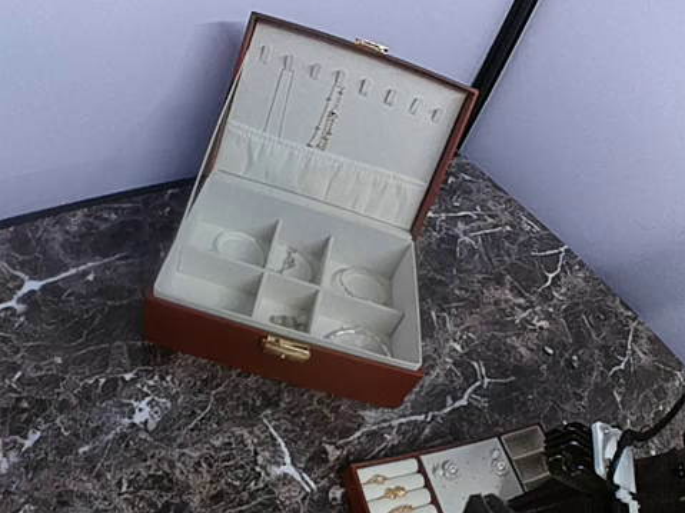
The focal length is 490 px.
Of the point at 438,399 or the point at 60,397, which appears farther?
the point at 438,399

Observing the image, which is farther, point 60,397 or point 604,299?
point 604,299

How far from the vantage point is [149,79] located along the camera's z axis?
0.451 m

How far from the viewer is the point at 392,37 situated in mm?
646

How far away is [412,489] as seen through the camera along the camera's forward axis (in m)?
0.350

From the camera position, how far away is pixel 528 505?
33.1 centimetres

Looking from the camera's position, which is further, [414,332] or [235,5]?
[235,5]

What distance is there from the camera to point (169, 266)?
0.375 meters

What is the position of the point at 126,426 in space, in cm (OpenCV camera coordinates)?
(-16.0, 12.7, 32.7)

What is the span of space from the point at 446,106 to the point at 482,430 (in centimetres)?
32.0

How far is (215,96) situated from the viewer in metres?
0.523

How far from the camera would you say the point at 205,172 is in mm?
480

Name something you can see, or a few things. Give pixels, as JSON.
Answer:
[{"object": "tray", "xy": [474, 490]}]

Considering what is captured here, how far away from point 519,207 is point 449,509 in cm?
59.5

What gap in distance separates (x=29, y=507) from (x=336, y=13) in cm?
59.0

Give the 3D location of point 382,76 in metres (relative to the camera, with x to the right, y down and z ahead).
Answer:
(0.040, -0.175, 0.456)

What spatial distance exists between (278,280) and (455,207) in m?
0.376

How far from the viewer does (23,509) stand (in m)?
0.250
